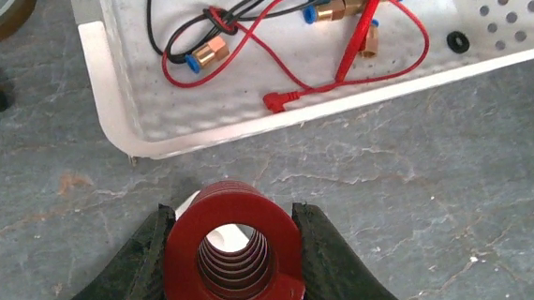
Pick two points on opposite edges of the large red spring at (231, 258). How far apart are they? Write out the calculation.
Real span: about 2.9 cm
Edges: (165, 258), (300, 258)
Apparent span = 300 - 165 = 135 px
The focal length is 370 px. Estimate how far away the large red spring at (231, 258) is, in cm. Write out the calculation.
Depth = focal length * real span / apparent span = 370 * 2.9 / 135 = 7.9 cm
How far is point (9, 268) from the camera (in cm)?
20.9
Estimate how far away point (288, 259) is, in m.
0.080
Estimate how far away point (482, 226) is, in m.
0.262
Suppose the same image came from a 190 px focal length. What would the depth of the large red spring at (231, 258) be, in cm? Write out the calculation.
Depth = focal length * real span / apparent span = 190 * 2.9 / 135 = 4.1 cm
